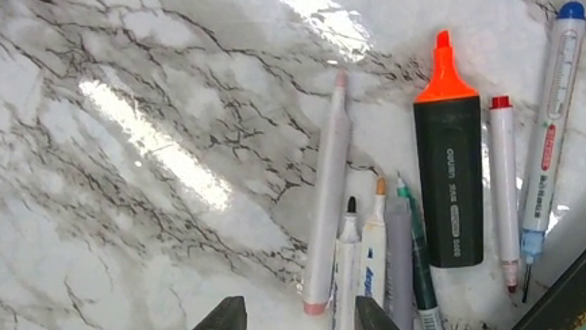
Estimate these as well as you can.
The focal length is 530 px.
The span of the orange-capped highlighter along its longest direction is 3.9 inches.
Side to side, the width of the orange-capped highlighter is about 1.0 inches.
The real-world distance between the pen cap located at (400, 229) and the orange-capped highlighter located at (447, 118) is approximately 2.0 inches.
